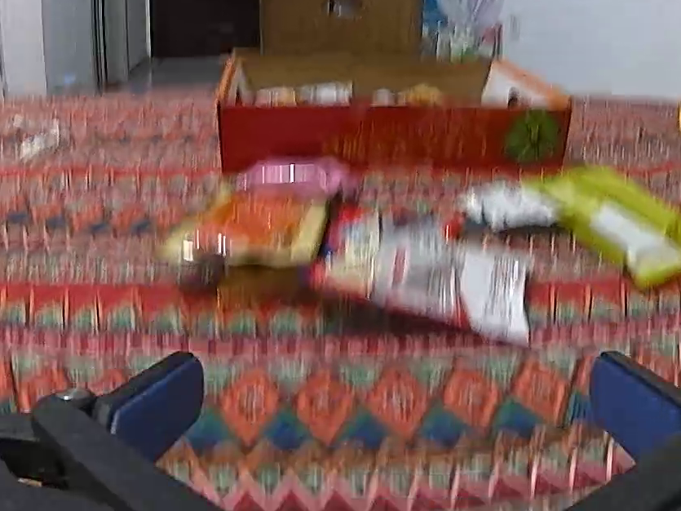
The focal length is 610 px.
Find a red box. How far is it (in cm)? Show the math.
Location: (495, 118)
Edge pixels: (219, 111), (570, 108)
Size in the image = √((570 - 219)² + (111 - 108)²) = 351 px
True size ≈ 32.1 cm
Distance from the camera = focal length × true size / size in the image = 610 × 32.1 / 351 = 55.8 cm
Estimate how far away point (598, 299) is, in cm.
37.6
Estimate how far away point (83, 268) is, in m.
0.364
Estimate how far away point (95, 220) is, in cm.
42.8
